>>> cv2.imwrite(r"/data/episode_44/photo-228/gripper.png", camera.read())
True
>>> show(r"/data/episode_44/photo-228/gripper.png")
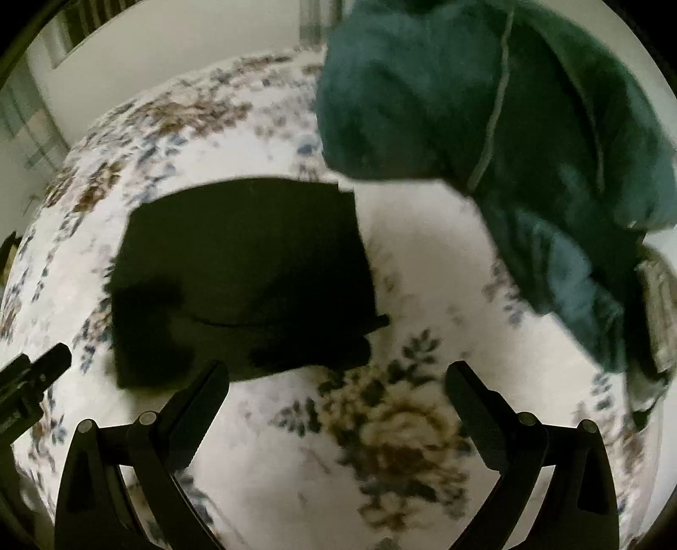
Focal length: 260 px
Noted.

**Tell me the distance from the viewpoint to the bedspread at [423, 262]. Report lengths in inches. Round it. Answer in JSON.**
{"estimate_in": 11}

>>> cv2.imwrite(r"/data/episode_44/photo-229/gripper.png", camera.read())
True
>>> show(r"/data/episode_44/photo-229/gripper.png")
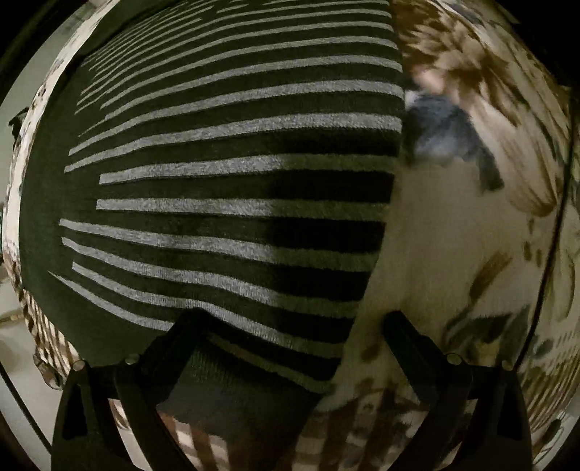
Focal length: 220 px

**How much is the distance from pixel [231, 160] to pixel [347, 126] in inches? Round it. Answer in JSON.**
{"estimate_in": 2}

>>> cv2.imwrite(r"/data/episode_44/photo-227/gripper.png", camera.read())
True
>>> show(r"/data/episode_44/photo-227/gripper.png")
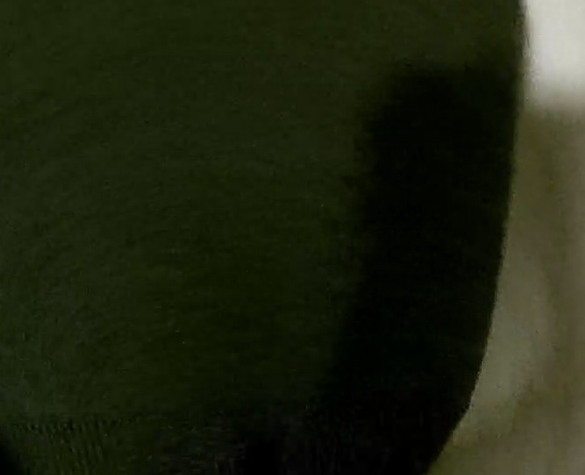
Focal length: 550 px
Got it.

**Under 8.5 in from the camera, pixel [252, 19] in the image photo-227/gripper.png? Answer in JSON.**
{"estimate": true}

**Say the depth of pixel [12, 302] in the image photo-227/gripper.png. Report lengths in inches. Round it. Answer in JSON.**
{"estimate_in": 4}

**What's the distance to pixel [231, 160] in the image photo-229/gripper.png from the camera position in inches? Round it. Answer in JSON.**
{"estimate_in": 3}

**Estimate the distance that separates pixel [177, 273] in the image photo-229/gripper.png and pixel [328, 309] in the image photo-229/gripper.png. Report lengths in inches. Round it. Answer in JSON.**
{"estimate_in": 3}

